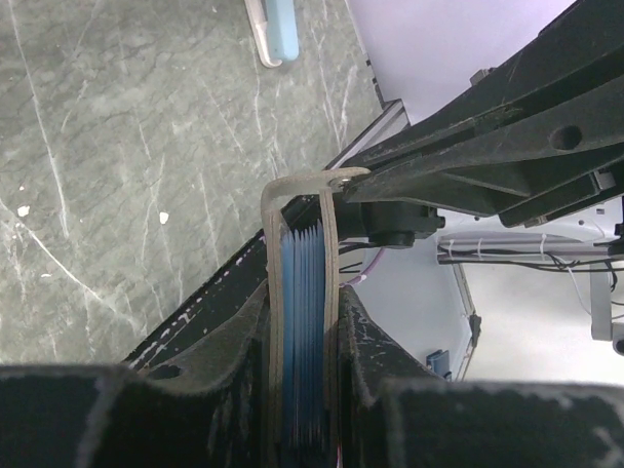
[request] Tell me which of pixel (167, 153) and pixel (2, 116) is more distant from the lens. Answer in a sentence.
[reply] Comparing how far pixel (167, 153) and pixel (2, 116) are from the camera, the farther is pixel (167, 153).
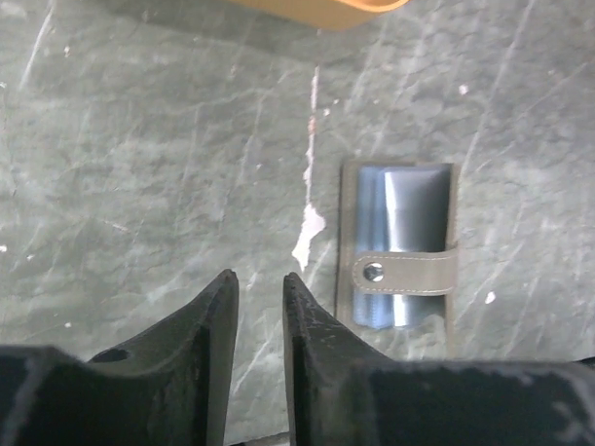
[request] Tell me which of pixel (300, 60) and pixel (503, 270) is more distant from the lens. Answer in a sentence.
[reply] Comparing how far pixel (300, 60) and pixel (503, 270) are from the camera, the farther is pixel (503, 270).
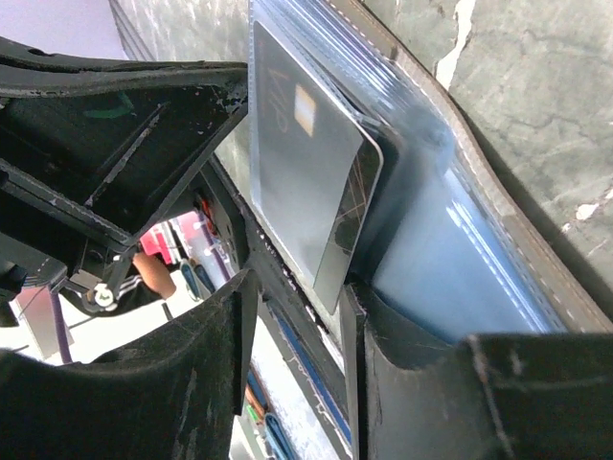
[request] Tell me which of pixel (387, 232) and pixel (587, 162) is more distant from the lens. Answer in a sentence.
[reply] Comparing how far pixel (387, 232) and pixel (587, 162) are from the camera, the farther is pixel (387, 232).
